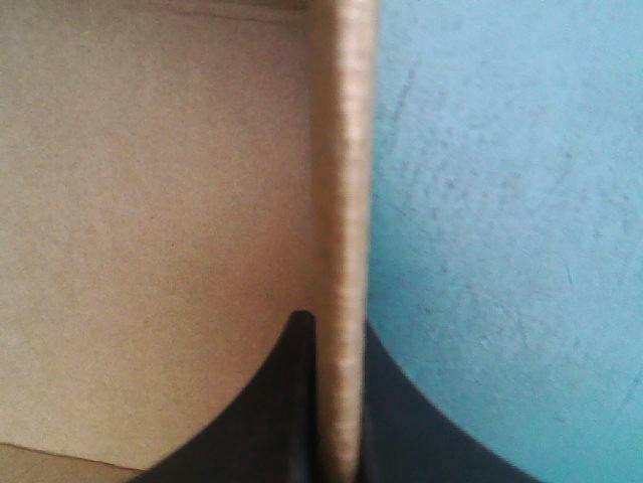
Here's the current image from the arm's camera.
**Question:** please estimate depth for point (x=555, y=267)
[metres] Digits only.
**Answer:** 0.225

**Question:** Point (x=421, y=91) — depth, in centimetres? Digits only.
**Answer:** 23.0

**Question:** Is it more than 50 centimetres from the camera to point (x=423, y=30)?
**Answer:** No.

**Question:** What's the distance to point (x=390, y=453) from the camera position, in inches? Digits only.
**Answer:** 2.6

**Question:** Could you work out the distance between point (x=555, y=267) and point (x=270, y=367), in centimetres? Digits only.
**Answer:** 17.6

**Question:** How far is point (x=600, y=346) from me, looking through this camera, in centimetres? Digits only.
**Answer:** 22.3

